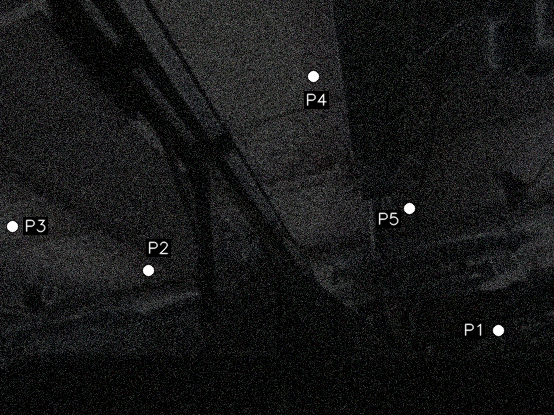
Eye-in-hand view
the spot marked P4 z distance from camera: 2.6 meters
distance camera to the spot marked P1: 5.5 meters
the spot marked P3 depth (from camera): 3.0 meters
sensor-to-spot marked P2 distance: 4.1 meters
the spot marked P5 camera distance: 4.4 meters
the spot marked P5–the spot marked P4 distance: 2.4 meters
